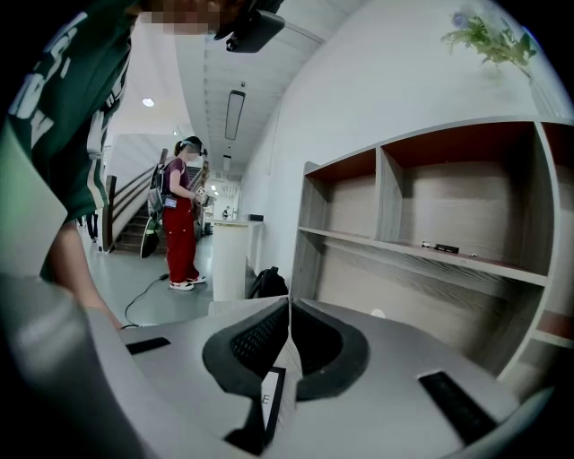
the spot at column 247, row 241-the spot at column 393, row 259 closer to camera - the spot at column 393, row 259
measured depth of the spot at column 238, row 240 - 109.7 centimetres
foreground pick, the white counter vs the spot at column 218, row 125 - the white counter
